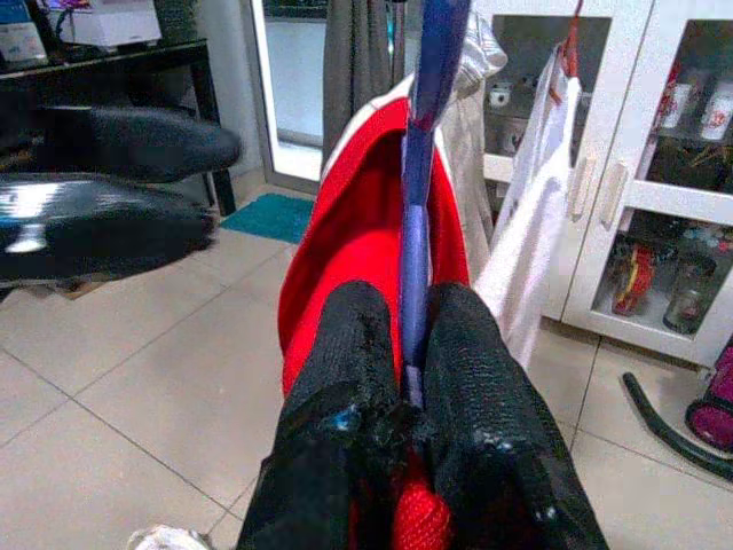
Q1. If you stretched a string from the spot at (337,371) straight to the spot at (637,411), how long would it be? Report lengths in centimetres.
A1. About 109.2 centimetres apart.

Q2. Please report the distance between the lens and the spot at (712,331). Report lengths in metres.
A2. Depth: 1.022 metres.

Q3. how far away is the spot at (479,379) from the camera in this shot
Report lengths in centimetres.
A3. Its depth is about 6.5 centimetres.

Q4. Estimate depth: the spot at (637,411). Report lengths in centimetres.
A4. I'd estimate 95.8 centimetres.

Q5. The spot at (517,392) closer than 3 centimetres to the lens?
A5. No.

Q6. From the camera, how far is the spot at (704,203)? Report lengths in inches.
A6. Somewhere near 36.3 inches.

